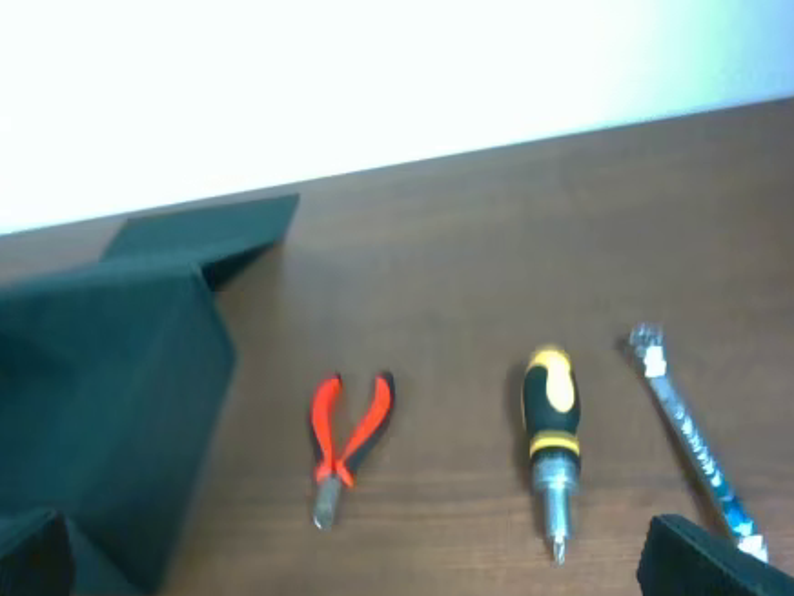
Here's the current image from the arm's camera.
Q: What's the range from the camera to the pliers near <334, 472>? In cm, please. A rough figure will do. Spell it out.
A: thirty-three centimetres
